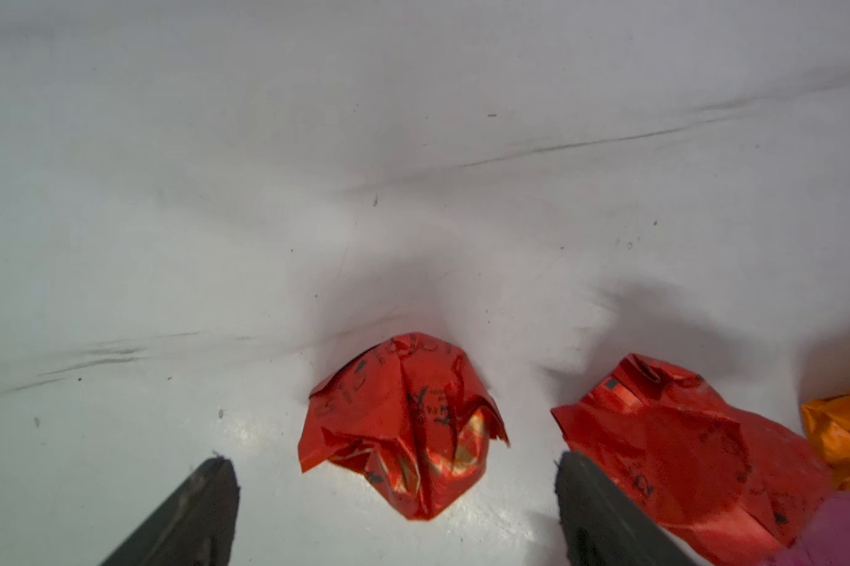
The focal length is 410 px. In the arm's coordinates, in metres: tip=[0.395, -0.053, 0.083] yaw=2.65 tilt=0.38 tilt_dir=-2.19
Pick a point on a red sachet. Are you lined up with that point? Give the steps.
Red sachet: pixel (402, 416)
Where the gripper would land: (368, 399)
Offset right in the picture ≈ 0.010 m
Offset up in the picture ≈ -0.004 m
Picture right, in the arm's axes = (cos(yaw), sin(yaw)) = (cos(2.65), sin(2.65)) = (-0.882, 0.472)
Picture up, in the arm's axes = (-sin(yaw), cos(yaw)) = (-0.472, -0.882)
Move = offset right × picture right + offset up × picture up = 0.010 × (-0.882, 0.472) + (-0.004) × (-0.472, -0.882) = (-0.007, 0.008) m
New position = tip + move = (0.395, -0.053) + (-0.007, 0.008) = (0.388, -0.045) m
Length of the move = √((-0.007)² + 0.008²) = 0.011 m
Lined up (within 0.02 m)? 0.011 < 0.02, so yes
